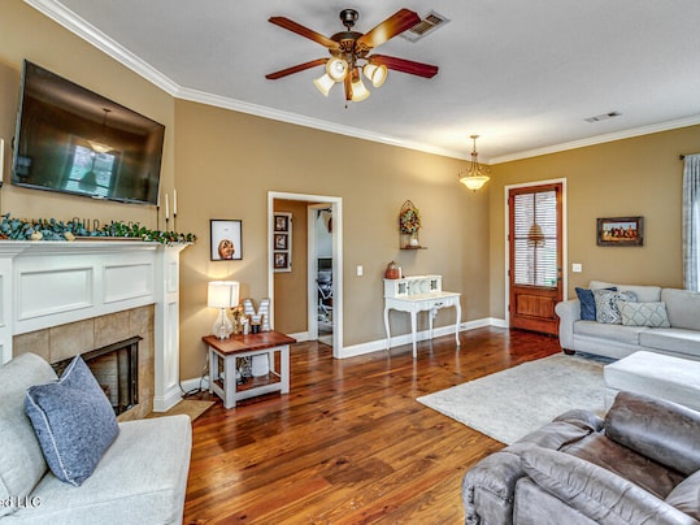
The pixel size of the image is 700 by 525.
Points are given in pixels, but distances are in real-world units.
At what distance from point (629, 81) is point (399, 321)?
3823 millimetres

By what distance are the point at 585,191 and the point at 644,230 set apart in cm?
96

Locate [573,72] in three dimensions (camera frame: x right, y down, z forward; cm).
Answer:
(199, -170, 348)

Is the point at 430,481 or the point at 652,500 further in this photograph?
the point at 430,481

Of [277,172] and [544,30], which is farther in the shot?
[277,172]

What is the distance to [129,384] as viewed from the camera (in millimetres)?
3116

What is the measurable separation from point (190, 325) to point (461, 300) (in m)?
4.45

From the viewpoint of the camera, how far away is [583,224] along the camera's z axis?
589 cm

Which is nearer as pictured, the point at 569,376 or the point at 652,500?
the point at 652,500

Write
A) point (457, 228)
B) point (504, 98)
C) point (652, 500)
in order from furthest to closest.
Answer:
point (457, 228) > point (504, 98) > point (652, 500)

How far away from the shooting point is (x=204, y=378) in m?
3.95

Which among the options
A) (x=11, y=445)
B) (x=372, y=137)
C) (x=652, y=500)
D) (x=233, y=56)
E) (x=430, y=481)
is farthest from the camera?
(x=372, y=137)

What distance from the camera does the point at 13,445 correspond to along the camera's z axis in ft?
4.81

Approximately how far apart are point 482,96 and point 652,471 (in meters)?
3.52

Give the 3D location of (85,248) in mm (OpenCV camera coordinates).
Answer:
(-1668, -86, 2455)

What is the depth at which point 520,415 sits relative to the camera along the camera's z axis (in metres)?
3.36

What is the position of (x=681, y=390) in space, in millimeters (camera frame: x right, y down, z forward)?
(2454, 948, 2888)

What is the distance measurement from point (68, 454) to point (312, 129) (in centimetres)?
408

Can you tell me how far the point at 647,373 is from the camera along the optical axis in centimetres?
310

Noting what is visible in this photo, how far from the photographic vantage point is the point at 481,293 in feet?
22.9

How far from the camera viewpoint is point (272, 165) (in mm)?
4450

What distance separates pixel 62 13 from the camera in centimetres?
253

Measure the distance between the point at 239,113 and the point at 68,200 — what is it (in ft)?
6.82
